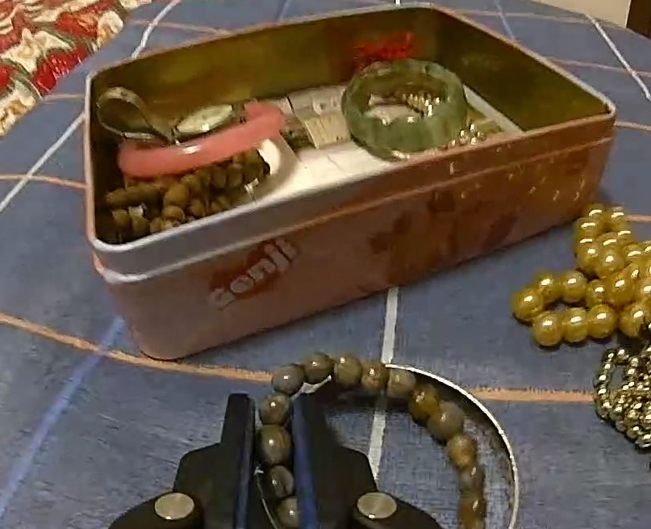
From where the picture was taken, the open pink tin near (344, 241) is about 15 cm away.
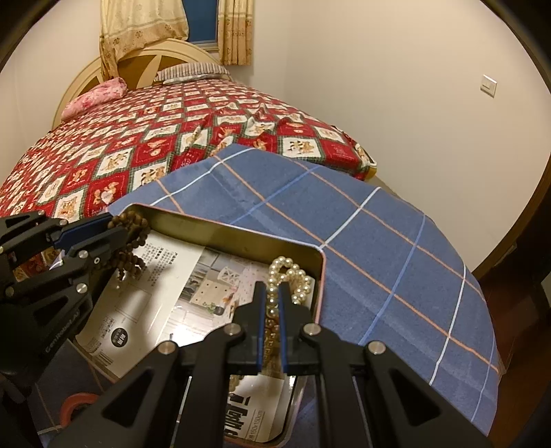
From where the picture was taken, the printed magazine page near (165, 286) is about 18 cm away.
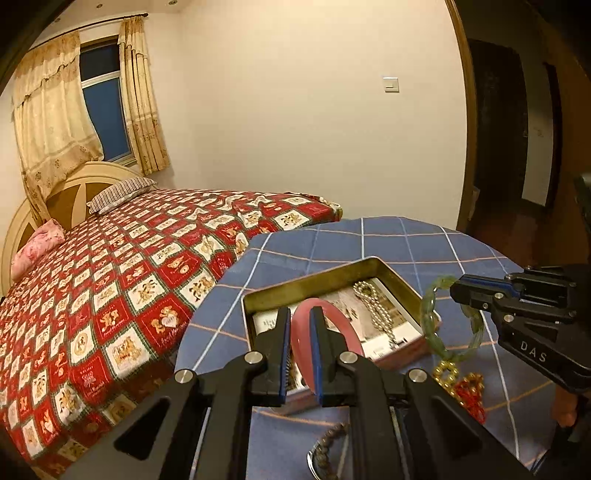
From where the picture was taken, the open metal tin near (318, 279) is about 31 cm away.
